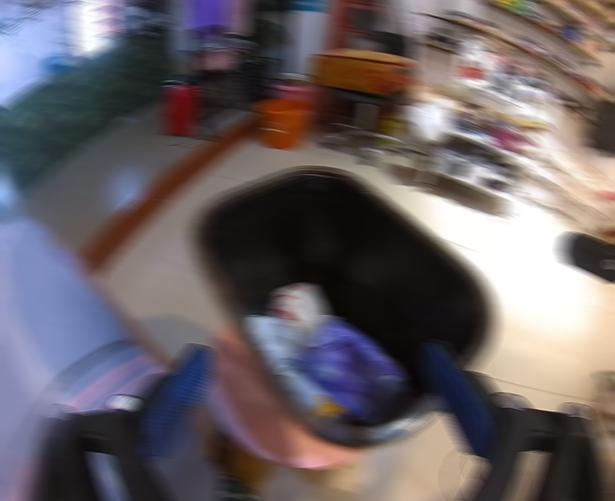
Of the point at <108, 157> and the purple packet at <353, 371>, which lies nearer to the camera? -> the purple packet at <353, 371>
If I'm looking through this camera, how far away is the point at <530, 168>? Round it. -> roughly 106 cm
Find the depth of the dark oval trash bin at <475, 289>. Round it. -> roughly 22 cm
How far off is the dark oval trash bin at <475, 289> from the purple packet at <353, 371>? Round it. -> roughly 20 cm
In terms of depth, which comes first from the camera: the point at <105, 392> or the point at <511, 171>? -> the point at <105, 392>
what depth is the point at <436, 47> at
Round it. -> roughly 130 cm
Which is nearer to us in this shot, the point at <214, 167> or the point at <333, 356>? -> the point at <333, 356>
